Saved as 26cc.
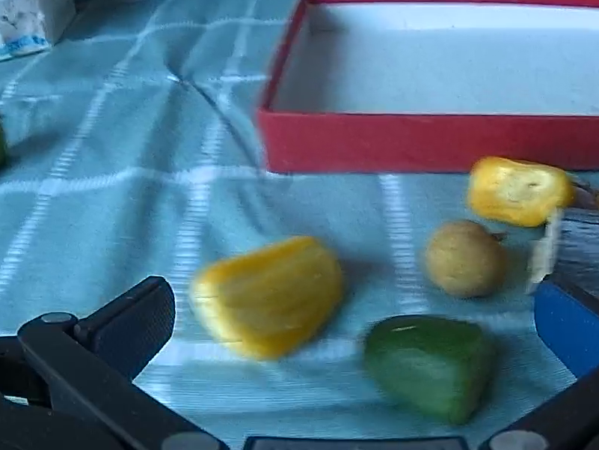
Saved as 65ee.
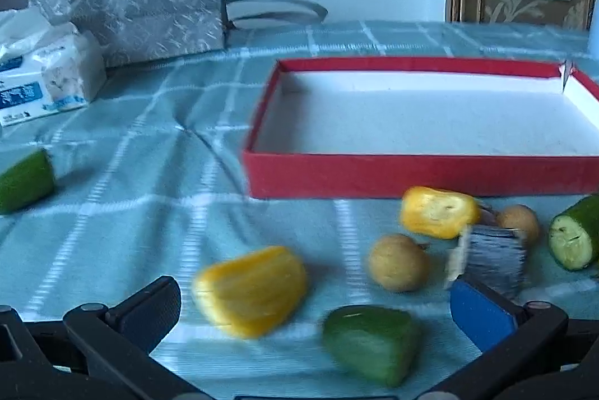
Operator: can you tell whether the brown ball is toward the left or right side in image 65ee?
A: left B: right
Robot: B: right
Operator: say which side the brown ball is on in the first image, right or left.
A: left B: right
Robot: B: right
